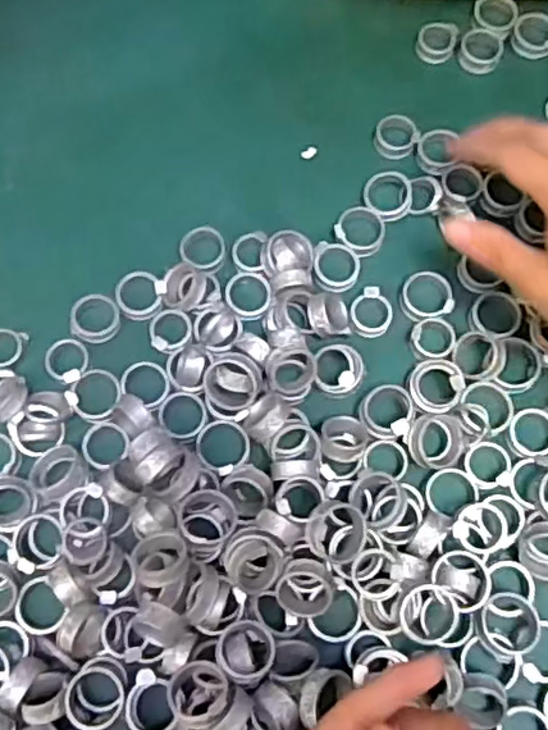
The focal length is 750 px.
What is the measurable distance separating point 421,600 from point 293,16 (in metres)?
0.349

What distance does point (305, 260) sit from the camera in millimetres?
394

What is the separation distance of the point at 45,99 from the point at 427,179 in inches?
8.87

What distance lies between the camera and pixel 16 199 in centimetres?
41.6

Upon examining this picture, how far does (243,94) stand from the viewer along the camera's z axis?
0.440m

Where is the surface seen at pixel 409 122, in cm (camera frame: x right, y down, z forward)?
(7.6, -13.6, 42.3)

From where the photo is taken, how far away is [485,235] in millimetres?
344

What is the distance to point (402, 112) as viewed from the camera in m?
0.437

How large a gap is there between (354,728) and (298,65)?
1.177ft

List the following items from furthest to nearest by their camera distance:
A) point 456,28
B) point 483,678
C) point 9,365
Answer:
point 456,28
point 9,365
point 483,678

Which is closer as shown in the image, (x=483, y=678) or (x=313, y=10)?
(x=483, y=678)

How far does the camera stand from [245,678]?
1.052 ft

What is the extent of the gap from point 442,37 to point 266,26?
0.347 feet

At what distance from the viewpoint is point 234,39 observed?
1.493 feet

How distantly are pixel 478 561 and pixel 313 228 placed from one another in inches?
7.72

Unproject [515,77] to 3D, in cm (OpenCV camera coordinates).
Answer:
(14.1, -16.9, 44.3)

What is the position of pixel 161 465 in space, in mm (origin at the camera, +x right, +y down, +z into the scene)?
(-52, 47, 343)

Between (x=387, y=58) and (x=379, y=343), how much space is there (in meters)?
0.180

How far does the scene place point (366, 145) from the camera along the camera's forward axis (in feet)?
1.412

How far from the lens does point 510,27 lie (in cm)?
45.1

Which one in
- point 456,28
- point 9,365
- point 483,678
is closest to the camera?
point 483,678
